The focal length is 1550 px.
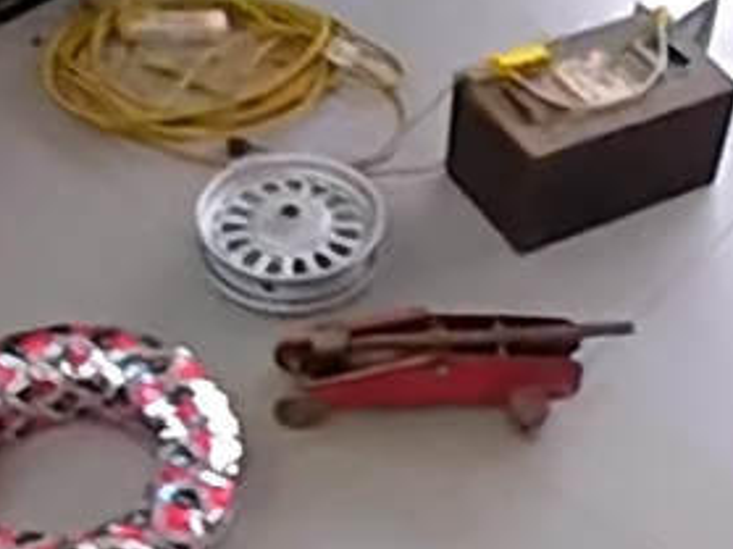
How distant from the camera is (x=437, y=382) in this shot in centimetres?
218.7

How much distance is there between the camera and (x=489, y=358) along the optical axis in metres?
2.179

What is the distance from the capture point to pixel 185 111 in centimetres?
274.8

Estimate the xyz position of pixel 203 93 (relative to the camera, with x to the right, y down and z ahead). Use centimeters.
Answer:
(-28.8, -32.3, 278.7)

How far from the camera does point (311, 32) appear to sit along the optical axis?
9.216 feet

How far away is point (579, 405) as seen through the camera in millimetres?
2496

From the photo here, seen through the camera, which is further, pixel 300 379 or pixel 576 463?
pixel 576 463

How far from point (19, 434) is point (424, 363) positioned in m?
0.568

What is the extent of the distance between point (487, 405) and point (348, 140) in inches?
25.89

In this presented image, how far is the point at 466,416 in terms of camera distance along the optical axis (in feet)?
7.297

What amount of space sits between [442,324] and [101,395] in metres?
0.493

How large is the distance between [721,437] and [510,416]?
0.479 meters

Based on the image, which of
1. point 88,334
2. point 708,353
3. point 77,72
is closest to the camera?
point 88,334

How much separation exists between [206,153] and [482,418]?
0.775 metres

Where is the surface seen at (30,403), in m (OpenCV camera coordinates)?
(-0.464, 0.179, 2.173)

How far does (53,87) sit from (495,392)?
108.4 centimetres

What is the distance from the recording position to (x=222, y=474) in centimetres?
199.6

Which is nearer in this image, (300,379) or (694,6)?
(300,379)

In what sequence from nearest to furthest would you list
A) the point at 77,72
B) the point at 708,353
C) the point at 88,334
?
the point at 88,334, the point at 708,353, the point at 77,72

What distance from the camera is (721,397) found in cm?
248.3

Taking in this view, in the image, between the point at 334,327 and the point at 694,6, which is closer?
the point at 334,327

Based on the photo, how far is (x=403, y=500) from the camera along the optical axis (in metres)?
2.263

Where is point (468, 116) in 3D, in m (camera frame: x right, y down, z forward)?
(0.158, -0.242, 2.375)
